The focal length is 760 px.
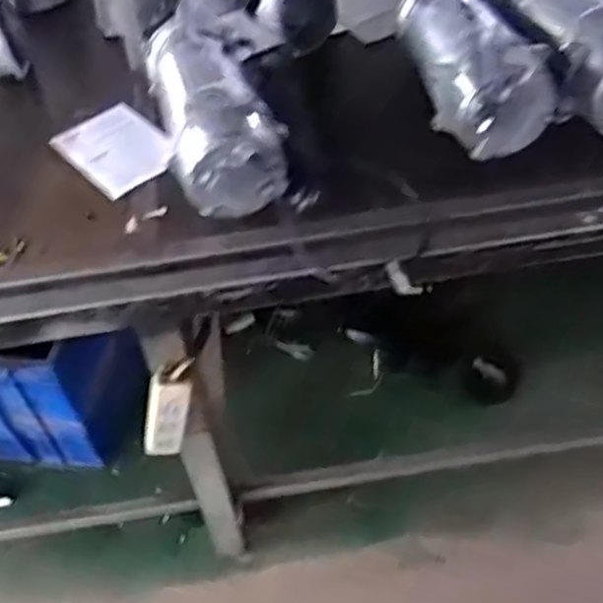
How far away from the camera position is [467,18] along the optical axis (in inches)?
39.41

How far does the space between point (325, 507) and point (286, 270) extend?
79.2 centimetres

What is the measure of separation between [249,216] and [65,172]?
34.8 cm

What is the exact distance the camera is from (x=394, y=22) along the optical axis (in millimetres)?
1324

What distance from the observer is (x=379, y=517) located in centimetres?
164.2

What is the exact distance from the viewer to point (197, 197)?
104.7 centimetres

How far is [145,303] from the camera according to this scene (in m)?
1.00

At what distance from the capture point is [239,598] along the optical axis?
4.595 feet

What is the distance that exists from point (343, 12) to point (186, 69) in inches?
19.41

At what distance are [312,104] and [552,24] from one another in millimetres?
584

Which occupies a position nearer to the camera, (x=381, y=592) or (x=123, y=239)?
(x=123, y=239)

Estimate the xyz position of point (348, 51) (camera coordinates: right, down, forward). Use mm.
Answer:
(84, -451, 1393)

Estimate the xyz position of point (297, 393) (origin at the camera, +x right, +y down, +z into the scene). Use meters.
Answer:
(-0.012, 0.245, 2.021)

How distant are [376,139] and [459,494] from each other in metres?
0.78

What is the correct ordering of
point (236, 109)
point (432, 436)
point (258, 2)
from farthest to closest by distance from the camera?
point (432, 436), point (258, 2), point (236, 109)

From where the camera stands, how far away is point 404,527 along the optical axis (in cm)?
164.8

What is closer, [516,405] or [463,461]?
[463,461]

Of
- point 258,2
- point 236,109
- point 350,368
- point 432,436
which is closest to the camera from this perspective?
point 236,109

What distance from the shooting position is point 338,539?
1612 mm

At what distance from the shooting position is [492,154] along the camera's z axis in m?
1.08

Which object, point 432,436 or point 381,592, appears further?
point 432,436

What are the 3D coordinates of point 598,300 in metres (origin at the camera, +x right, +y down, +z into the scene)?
(0.808, -0.003, 2.091)

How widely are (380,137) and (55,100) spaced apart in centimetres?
65.8
